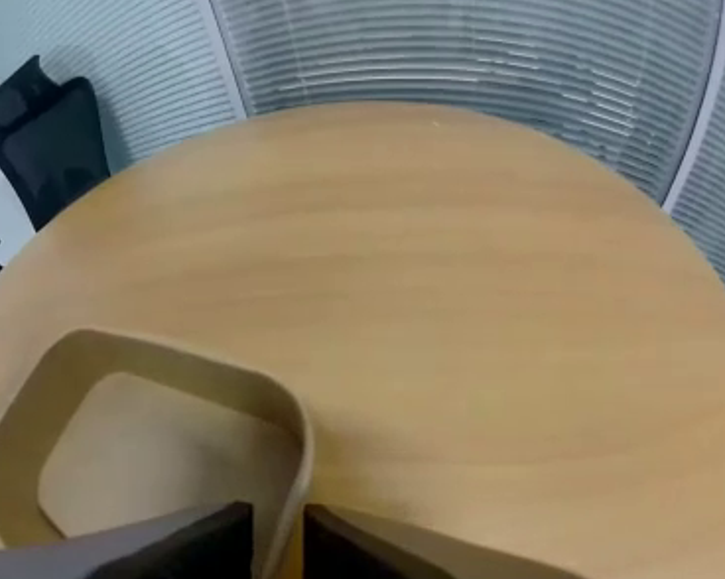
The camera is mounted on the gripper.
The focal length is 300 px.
1. nearer the camera? the point at (x=536, y=390) or the point at (x=243, y=221)
point at (x=536, y=390)
2. Between the point at (x=515, y=314) and the point at (x=505, y=446), which is nearer the lens?
point at (x=505, y=446)
3. Camera-to-point at (x=64, y=150) range in inches? Roughly is fine. Digits only.
26
